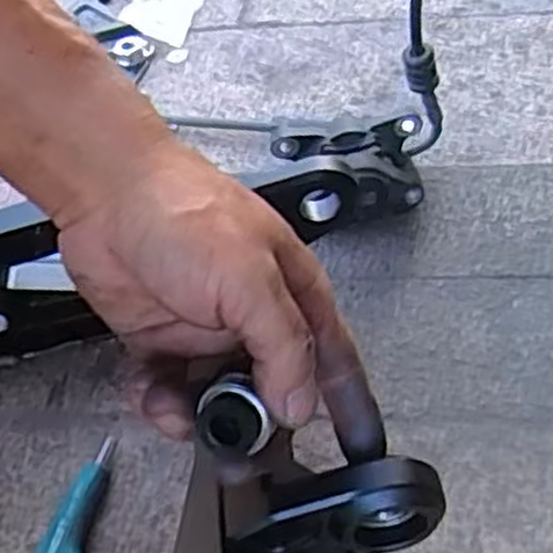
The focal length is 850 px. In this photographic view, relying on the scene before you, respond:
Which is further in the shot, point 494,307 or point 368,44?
point 368,44

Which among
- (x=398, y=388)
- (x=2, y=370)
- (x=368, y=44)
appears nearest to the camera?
(x=398, y=388)

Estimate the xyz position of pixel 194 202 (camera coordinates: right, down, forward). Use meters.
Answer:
(-0.027, -0.025, 0.285)

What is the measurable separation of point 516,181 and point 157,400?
35.3 centimetres

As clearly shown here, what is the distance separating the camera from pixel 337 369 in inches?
12.86

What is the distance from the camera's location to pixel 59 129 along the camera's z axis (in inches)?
11.52

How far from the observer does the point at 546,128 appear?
59.8 centimetres

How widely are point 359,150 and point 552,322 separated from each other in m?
0.16

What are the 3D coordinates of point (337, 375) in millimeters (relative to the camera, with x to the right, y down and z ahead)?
(24, 37, 327)

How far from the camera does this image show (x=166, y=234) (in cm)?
28.1

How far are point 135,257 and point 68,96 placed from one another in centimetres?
6.0

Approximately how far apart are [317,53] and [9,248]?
0.34 m

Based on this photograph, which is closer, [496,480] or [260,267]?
[260,267]

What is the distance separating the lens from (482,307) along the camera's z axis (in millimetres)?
507

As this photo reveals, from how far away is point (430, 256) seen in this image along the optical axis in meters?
0.54

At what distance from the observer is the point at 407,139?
1.836 ft

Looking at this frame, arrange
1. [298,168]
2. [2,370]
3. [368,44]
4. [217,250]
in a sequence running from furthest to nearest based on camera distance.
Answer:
[368,44] > [2,370] > [298,168] > [217,250]

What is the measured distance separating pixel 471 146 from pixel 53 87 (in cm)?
37.9

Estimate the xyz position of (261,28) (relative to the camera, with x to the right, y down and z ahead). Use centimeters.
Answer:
(-1.4, -22.2, 74.5)

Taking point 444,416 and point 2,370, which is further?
point 2,370

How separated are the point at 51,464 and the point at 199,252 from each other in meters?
0.26

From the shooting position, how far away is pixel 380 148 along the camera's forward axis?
0.54 m

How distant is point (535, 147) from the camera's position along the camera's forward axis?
0.59 metres
